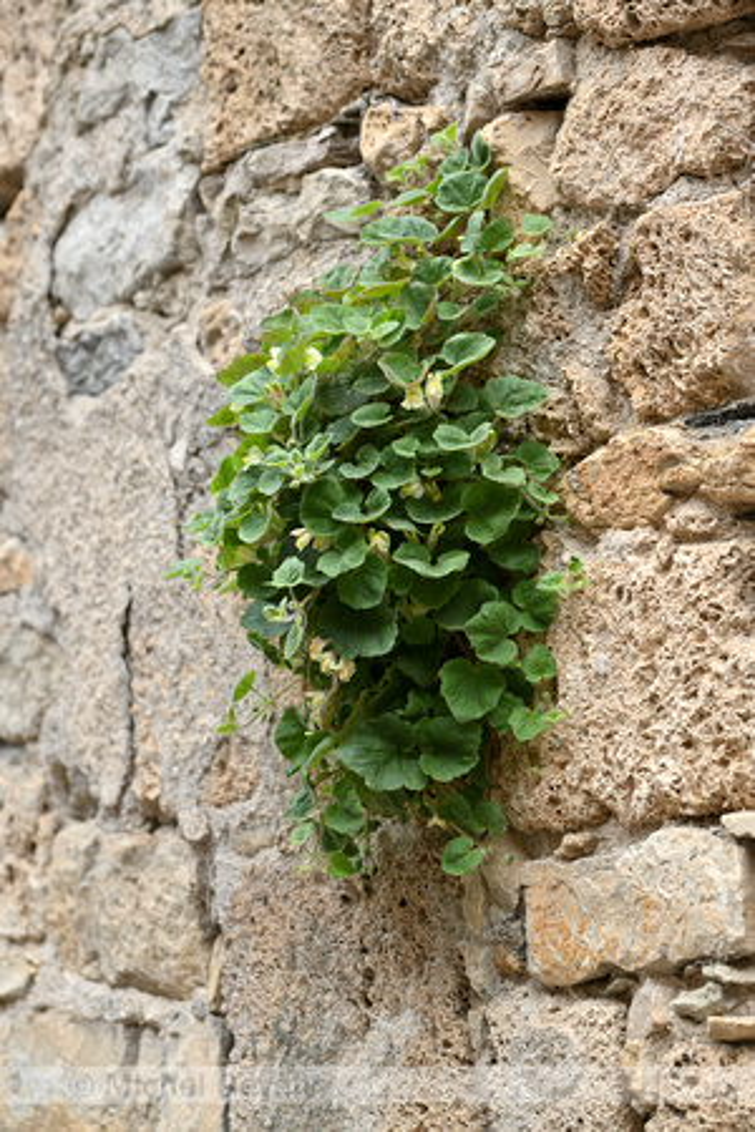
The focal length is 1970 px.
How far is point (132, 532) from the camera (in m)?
1.76
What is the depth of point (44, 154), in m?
1.97
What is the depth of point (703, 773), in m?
1.24
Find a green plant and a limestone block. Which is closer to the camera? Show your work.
Green plant: at (393, 521), depth ≈ 133.2 cm
Limestone block: at (129, 909), depth ≈ 169.8 cm
Depths: 133.2 < 169.8
Closer: green plant
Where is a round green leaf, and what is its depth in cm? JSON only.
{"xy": [398, 232], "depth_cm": 139.1}
